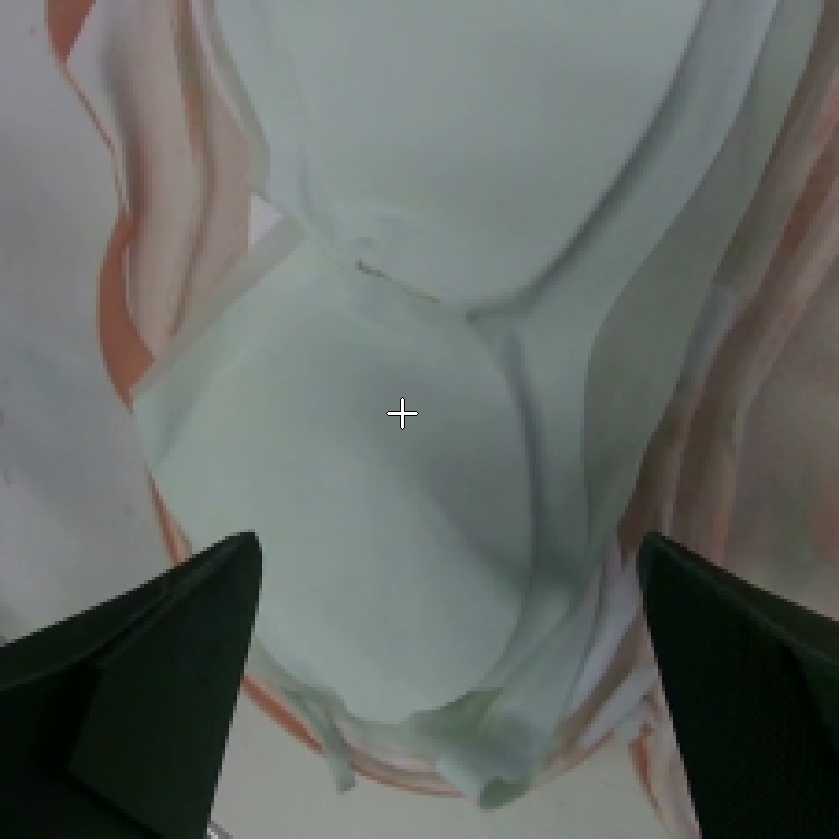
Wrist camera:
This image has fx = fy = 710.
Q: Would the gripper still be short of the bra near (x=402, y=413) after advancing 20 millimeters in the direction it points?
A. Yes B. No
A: A
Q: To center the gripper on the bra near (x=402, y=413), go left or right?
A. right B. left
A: B
